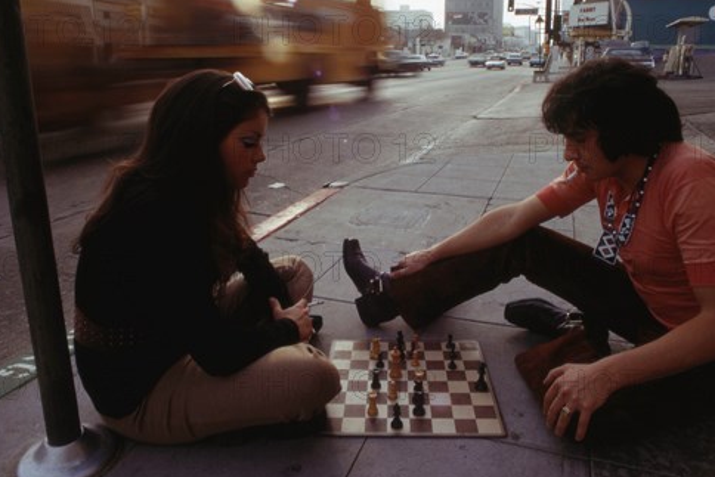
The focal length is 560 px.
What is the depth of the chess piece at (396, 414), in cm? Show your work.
Edges: (394, 403), (397, 431)
Actual size ≈ 10.6 cm
Size in the image = √((397 − 394)² + (431 − 403)²) = 28 px
Distance = focal length × actual size / size in the image = 560 × 10.6 / 28 = 212.0 cm
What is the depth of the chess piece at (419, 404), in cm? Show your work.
Edges: (418, 391), (418, 418)
Actual size ≈ 10.2 cm
Size in the image = 418 − 391 = 27 px
Distance = focal length × actual size / size in the image = 560 × 10.2 / 27 = 211.6 cm
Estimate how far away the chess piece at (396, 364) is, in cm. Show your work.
Edges: (395, 348), (395, 380)
Actual size ≈ 13.6 cm
Size in the image = 380 − 348 = 32 px
Distance = focal length × actual size / size in the image = 560 × 13.6 / 32 = 238.0 cm
